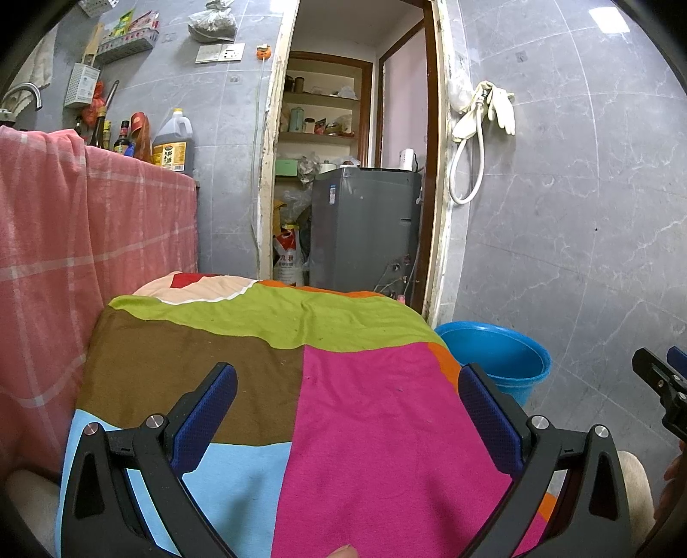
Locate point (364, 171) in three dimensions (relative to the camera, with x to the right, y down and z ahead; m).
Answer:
(0.097, -0.588, 1.229)

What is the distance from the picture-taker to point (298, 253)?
180.5 cm

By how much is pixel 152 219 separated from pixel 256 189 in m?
0.460

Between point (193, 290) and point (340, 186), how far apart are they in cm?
99.9

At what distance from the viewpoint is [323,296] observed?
0.498 meters

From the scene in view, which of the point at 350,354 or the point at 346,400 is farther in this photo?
the point at 350,354

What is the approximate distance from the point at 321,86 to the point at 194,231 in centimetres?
200.2

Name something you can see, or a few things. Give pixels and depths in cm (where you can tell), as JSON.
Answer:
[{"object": "oil jug", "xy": [174, 144], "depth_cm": 57.1}, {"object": "pink checked cloth", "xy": [86, 223]}, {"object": "patchwork cloth", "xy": [344, 408], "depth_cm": 21.1}, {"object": "grey washing machine", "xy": [365, 228], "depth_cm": 132.0}]

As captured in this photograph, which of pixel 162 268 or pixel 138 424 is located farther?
pixel 162 268

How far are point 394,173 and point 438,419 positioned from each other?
1.316 meters

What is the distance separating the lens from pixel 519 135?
684mm

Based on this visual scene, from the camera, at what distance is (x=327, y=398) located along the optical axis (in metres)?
0.222

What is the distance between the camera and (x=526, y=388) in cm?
34.5

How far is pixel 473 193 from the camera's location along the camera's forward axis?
912 millimetres

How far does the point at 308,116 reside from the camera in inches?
73.72

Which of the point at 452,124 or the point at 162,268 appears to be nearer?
the point at 162,268

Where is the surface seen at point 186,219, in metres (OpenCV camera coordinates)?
(-0.412, -0.181, 0.581)

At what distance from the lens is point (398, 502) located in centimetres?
12.0
